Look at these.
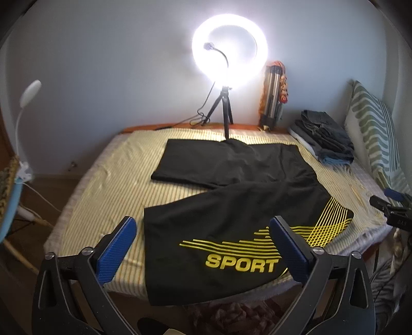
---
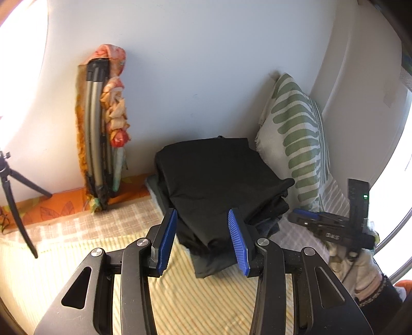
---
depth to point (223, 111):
42.7 cm
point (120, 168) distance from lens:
27.1 cm
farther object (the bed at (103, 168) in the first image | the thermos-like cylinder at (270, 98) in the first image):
the thermos-like cylinder
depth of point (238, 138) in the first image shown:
55.1 cm
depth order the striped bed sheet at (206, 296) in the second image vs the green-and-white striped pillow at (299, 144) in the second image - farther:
the green-and-white striped pillow
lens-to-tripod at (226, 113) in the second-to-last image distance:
54.5 cm
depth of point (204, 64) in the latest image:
29.0 cm
